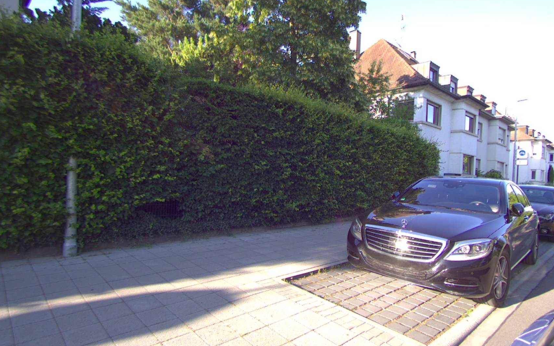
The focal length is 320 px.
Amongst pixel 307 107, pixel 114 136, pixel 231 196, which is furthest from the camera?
pixel 307 107

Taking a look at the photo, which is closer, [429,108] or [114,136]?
[114,136]

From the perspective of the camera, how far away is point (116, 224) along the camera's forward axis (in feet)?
16.7

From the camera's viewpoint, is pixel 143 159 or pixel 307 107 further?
pixel 307 107

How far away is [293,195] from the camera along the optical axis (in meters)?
7.78

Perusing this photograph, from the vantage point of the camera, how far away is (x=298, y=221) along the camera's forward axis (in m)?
8.15

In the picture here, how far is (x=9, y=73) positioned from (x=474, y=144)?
89.9ft

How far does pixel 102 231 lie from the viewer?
4.95 m

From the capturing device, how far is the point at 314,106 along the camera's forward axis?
305 inches

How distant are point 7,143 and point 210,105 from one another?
3.41 metres

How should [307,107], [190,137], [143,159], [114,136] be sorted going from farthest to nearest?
[307,107] → [190,137] → [143,159] → [114,136]

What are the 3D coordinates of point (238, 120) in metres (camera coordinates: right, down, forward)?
(-0.76, -0.99, 6.31)

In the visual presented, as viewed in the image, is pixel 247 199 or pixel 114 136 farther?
pixel 247 199

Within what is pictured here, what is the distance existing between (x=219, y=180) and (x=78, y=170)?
8.02 feet

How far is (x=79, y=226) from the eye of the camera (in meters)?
4.71

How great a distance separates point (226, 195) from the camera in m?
6.47

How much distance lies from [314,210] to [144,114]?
4.86 m

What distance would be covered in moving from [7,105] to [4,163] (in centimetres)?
71

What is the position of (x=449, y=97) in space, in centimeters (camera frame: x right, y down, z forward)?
(1187, -499, 2284)

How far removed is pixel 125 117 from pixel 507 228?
5.46 m

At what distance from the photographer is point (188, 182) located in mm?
5945

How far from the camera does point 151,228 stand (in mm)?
5492

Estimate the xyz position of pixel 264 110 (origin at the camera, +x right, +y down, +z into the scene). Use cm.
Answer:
(-27, -126, 681)
